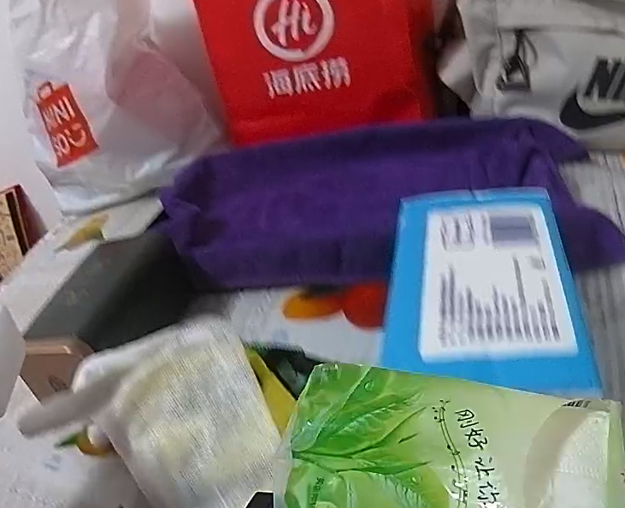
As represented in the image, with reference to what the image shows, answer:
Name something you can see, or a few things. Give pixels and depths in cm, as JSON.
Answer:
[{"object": "green tissue pack", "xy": [454, 502], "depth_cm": 9.2}]

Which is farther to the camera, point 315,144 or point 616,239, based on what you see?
point 315,144

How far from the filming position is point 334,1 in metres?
0.48

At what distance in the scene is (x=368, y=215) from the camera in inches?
16.72

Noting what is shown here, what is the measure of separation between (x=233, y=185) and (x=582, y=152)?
1.131 ft

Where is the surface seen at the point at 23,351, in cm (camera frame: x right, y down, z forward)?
(-14.5, 3.8, 22.8)

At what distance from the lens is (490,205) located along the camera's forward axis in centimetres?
28.4

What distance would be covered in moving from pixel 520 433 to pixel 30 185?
1.02 metres

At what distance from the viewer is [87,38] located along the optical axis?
509 millimetres

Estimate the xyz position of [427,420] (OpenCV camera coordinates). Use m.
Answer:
(0.024, 0.035, 0.104)

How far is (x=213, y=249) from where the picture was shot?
0.38 meters

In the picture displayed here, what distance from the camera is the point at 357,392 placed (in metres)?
0.11

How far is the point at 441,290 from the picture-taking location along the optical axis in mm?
234

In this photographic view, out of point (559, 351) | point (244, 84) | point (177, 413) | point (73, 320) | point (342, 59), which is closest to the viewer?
point (559, 351)

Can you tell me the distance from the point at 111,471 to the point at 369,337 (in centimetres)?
17.5

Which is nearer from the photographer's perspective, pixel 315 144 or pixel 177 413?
pixel 177 413

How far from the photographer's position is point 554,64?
0.43 meters

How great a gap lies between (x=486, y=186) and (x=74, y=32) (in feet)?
1.53
